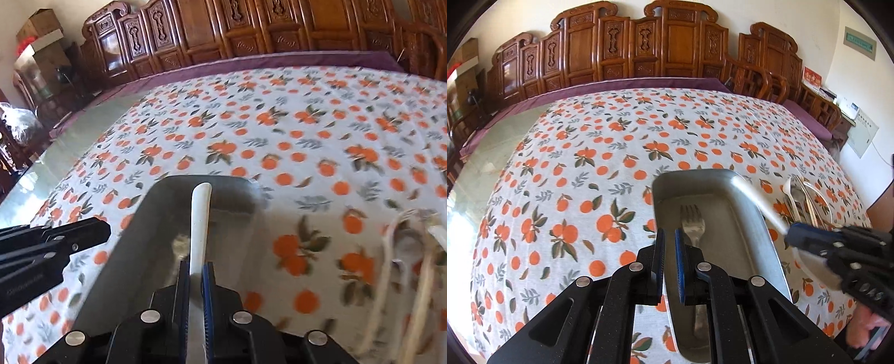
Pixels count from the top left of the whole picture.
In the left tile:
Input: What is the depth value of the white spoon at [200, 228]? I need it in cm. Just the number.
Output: 13.7
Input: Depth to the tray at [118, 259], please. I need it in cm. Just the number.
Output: 20.6
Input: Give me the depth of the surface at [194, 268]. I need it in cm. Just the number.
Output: 11.9
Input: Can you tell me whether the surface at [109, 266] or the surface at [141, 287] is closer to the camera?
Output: surface at [109, 266]
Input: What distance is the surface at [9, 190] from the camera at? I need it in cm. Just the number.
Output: 87.9
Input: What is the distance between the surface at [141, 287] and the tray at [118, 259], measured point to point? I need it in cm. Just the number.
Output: 4.4
